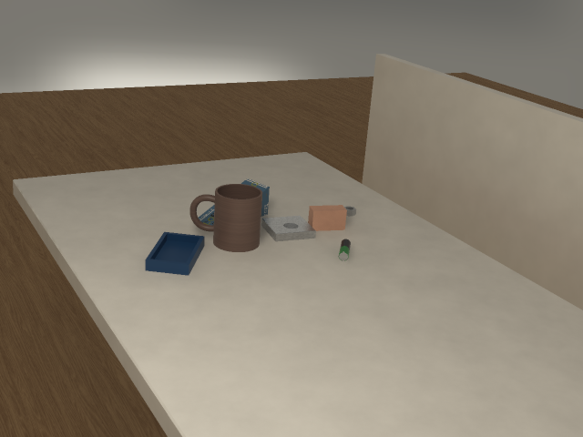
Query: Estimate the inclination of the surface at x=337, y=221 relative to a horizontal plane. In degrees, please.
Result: ~90°
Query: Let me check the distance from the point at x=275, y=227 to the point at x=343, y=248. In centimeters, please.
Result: ~12.3 centimetres
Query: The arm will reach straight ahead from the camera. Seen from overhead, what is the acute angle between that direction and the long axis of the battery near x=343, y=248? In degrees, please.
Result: ~6°
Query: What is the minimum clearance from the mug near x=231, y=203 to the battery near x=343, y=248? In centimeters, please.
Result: ~11.9 centimetres
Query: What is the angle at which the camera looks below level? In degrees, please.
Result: ~22°
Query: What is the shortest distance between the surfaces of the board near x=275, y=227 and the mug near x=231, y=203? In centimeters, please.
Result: ~2.5 centimetres
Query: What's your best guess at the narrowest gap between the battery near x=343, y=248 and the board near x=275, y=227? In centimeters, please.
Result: ~4.7 centimetres
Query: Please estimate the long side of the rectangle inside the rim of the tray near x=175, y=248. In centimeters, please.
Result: ~9.1 centimetres
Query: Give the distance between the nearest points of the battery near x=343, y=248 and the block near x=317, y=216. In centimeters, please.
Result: ~6.4 centimetres
